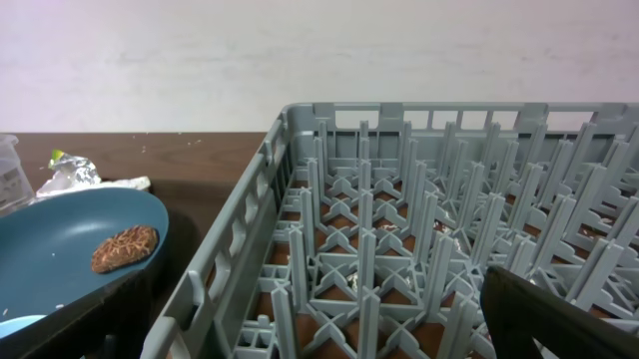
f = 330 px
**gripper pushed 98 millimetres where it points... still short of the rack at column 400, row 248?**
Yes.

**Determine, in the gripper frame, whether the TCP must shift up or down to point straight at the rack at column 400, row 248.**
To aim directly at the rack at column 400, row 248, the end effector must shift, in its own frame, down.

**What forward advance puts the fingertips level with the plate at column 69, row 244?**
It's 217 millimetres.

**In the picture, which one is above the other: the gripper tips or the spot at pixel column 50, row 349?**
In the picture, the gripper tips are above the spot at pixel column 50, row 349.

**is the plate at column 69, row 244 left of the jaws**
Yes.

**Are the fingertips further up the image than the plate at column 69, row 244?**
No.

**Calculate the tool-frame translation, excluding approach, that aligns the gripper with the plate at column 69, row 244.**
The gripper should go 274 millimetres left and 143 millimetres down.

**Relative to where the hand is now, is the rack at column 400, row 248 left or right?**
For the rack at column 400, row 248, it's right.

